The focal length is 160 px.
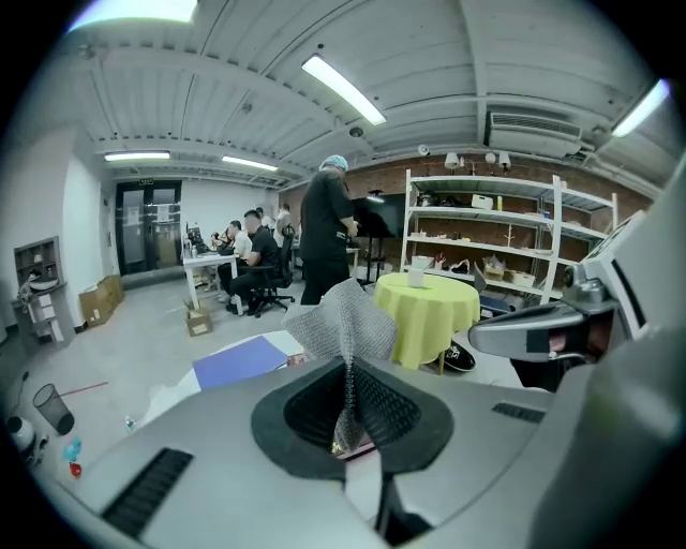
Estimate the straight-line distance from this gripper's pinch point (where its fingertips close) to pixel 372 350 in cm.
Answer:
1.8

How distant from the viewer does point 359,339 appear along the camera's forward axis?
0.119 m

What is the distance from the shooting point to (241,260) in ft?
7.192

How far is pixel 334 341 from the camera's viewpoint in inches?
4.74

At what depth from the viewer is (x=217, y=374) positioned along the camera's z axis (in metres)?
0.276

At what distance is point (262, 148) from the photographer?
2698mm

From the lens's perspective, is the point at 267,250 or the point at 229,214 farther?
the point at 229,214

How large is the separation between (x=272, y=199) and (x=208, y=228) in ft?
7.334

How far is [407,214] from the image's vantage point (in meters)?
2.097

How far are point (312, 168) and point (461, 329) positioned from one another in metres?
4.770

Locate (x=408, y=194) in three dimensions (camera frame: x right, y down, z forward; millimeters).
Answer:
(882, -1166, 2037)

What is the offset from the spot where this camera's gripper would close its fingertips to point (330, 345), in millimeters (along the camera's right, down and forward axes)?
(-20, 0, 11)

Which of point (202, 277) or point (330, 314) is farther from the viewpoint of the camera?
point (202, 277)

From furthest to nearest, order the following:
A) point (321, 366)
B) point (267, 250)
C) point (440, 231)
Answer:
point (440, 231) → point (267, 250) → point (321, 366)

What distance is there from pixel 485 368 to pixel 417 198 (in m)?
2.196

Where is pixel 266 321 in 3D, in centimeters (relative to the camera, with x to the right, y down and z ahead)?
(-91.5, 50.0, 172.3)

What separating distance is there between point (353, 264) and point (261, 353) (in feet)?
10.070

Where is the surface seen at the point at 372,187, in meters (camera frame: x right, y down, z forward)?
(0.530, -1.811, 2.958)

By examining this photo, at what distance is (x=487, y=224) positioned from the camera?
6.214 ft

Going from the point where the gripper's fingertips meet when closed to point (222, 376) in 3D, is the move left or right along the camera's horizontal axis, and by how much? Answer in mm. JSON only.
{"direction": "left", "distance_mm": 283}

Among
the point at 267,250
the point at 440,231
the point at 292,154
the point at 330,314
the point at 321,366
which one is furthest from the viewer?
the point at 292,154

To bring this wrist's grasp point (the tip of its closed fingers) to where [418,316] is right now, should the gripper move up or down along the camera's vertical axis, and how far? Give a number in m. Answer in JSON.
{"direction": "down", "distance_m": 0.128}

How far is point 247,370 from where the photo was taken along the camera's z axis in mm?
312

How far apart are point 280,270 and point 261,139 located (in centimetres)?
279.1

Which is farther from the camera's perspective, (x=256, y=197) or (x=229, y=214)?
(x=256, y=197)

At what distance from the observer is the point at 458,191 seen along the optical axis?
2.020 m

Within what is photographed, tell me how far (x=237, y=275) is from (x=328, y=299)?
2.145 m
